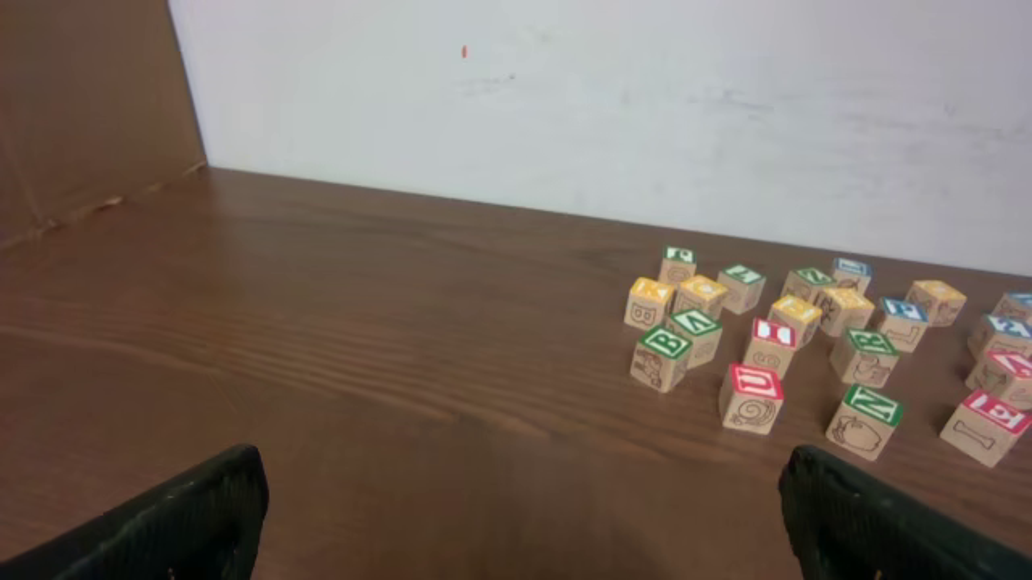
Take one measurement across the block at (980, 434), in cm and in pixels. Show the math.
Physical size ≈ 4.0 cm
Endpoints: (968, 455), (1001, 401)
Apparent size = √((1001 - 968)² + (455 - 401)²) = 63 px
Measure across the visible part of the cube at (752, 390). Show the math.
Physical size ≈ 4.0 cm
Endpoints: (745, 429), (757, 367)
Apparent size = √((757 - 745)² + (429 - 367)²) = 63 px
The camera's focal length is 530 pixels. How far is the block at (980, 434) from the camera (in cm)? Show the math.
Depth = focal length × physical size / apparent size = 530 × 4.0 / 63 = 33.7 cm
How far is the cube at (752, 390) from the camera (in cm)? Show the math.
Depth = focal length × physical size / apparent size = 530 × 4.0 / 63 = 33.7 cm
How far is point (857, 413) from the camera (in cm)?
31.6
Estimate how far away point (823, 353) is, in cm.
41.4
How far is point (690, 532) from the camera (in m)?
0.272
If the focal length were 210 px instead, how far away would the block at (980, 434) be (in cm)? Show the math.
Depth = focal length × physical size / apparent size = 210 × 4.0 / 63 = 13.3 cm
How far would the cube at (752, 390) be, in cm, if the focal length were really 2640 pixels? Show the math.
Depth = focal length × physical size / apparent size = 2640 × 4.0 / 63 = 167.6 cm
